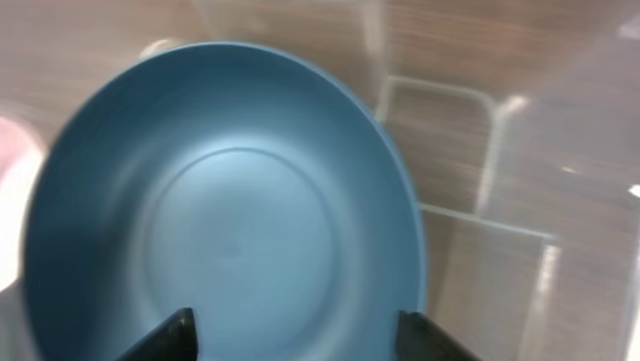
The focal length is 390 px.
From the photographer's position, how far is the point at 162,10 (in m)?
0.278

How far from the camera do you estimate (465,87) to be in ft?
0.780

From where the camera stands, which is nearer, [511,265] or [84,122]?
[84,122]

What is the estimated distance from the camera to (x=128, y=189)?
21.9 cm

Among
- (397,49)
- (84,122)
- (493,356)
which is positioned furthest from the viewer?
(397,49)

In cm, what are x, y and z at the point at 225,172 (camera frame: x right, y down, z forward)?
(-5.5, -0.5, 22.6)

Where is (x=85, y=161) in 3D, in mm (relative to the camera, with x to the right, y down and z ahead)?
(-121, -10, 197)

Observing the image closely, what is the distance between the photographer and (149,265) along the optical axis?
21.6cm

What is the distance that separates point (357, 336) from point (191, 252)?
10.6 centimetres

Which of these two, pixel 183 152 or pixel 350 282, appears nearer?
pixel 350 282

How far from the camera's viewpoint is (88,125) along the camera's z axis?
0.191 metres

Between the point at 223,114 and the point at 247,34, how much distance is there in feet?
0.264

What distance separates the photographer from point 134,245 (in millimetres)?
217

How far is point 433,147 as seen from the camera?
23.7 cm

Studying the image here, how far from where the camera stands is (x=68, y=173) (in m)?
0.193

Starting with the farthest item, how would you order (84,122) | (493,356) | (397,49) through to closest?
(397,49), (493,356), (84,122)

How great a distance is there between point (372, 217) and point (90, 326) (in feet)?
0.502

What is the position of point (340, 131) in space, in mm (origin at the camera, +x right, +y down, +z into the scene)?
(10, -24, 196)

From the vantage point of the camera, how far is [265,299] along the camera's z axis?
0.693 ft

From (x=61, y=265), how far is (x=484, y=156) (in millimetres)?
237

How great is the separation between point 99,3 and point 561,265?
35.6 centimetres

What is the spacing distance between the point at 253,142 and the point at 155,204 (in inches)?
2.69

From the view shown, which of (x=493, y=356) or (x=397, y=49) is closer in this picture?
(x=493, y=356)
